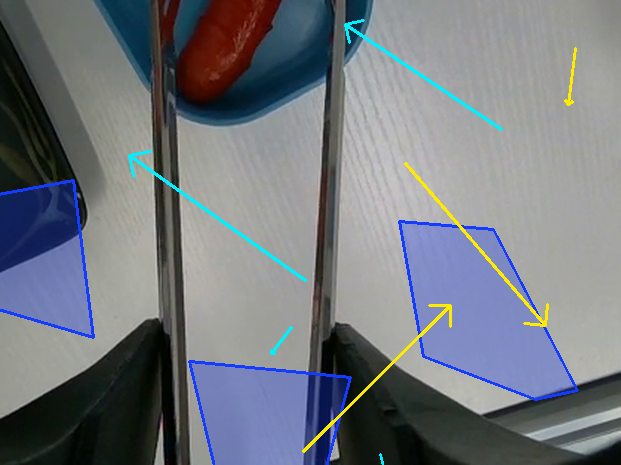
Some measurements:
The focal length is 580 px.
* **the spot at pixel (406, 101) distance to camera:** 29.3 cm
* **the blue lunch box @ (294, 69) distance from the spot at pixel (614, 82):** 16.2 cm
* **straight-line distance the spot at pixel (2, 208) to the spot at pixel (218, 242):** 10.9 cm
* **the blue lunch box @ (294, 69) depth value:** 26.9 cm
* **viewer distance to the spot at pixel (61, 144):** 25.4 cm
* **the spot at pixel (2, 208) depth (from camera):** 27.2 cm
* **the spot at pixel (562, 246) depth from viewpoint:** 33.1 cm
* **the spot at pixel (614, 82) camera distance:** 30.3 cm
